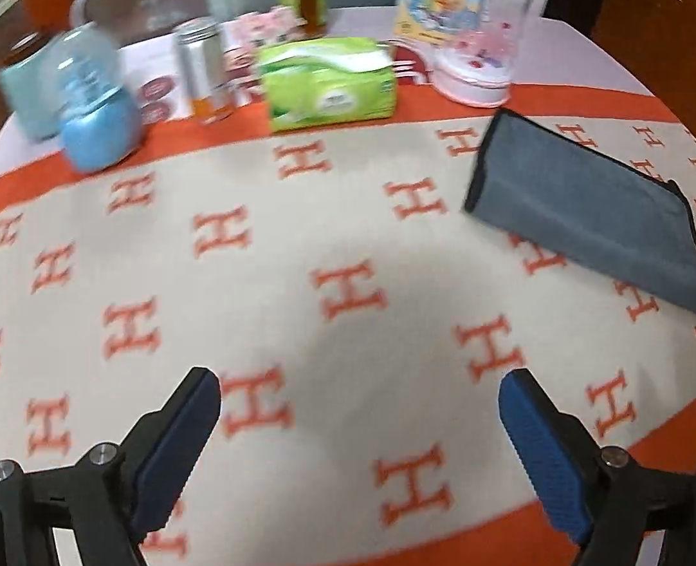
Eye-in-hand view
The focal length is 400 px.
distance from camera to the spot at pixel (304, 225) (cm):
33.1
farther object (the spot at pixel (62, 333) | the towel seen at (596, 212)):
towel seen at (596, 212)
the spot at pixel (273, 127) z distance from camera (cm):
38.1
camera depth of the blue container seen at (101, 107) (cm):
31.3
